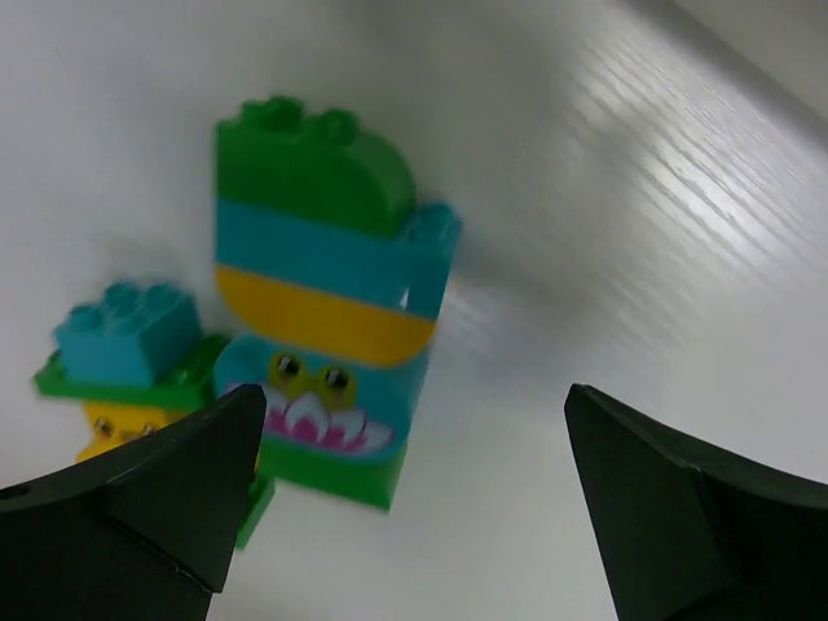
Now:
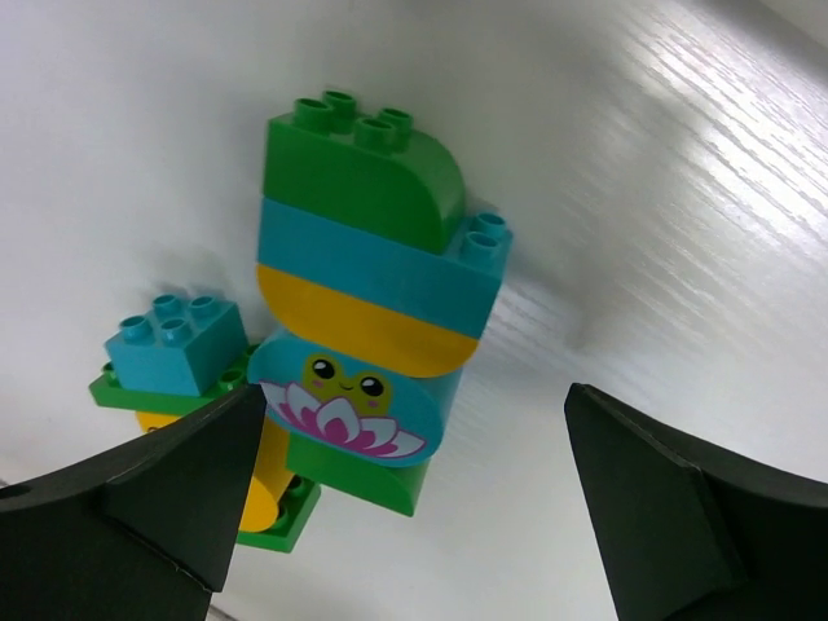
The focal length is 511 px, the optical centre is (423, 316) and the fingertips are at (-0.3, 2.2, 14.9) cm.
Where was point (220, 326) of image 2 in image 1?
[175, 316]
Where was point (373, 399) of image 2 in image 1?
[339, 392]
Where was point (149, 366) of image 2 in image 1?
[99, 356]
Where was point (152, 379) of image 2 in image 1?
[102, 369]
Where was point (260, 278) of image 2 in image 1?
[219, 279]
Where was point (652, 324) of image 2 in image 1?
[600, 314]
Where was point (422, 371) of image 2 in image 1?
[385, 361]
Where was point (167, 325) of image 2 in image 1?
[119, 314]
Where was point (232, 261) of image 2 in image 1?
[186, 253]
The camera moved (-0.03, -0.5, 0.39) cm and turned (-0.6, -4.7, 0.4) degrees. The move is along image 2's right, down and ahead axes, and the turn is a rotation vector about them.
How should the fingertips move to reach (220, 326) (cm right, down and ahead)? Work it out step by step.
Same point in image 1: (175, 316)
Lens distortion: small
Without the rotation = (175, 316) rotated by (0.6, 4.7, -0.4) degrees = (225, 312)
Parallax in y = 312 − 326 = -14 px
Pixels from centre = 312 − 316 = -4 px
Depth = (focal length × move down − pixels from centre × move ahead) ÷ parallax = (511 × (-0.5) − (-4) × 0.39) ÷ (-14) = (-255.5 − (-1.56)) ÷ (-14) = -253.94 ÷ (-14) = 18.1 cm
Right of the camera = (x − centre x) × depth ÷ focal length = (220 − 423) × 18.1 ÷ 511 = -7.2 cm
Down from the camera = (y − centre y) × depth ÷ focal length = (326 − 316) × 18.1 ÷ 511 = 0.4 cm
From the fingertips = (right, down, depth) − fingertips = (-7.2, 0.4, 18.1) − (-0.3, 2.2, 14.9) = (-6.9, -1.8, 3.2) cm
If I closed now, would that point be between the fingertips? no
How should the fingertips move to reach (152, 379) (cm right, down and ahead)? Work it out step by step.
Same point in image 1: (102, 369)
Lens distortion: small
Without the rotation = (102, 369) rotated by (0.6, 4.7, -0.4) degrees = (158, 363)
Parallax in y = 363 − 379 = -16 px
Pixels from centre = 363 − 316 = 47 px
Depth = (focal length × move down − pixels from centre × move ahead) ÷ parallax = (511 × (-0.5) − 47 × 0.39) ÷ (-16) = (-255.5 − 18.33) ÷ (-16) = -273.83 ÷ (-16) = 17.1 cm
Right of the camera = (x − centre x) × depth ÷ focal length = (152 − 423) × 17.1 ÷ 511 = -9.1 cm
Down from the camera = (y − centre y) × depth ÷ focal length = (379 − 316) × 17.1 ÷ 511 = 2.1 cm
From the fingertips = (right, down, depth) − fingertips = (-9.1, 2.1, 17.1) − (-0.3, 2.2, 14.9) = (-8.8, -0.1, 2.2) cm
If I closed now, would that point be between the fingertips? no
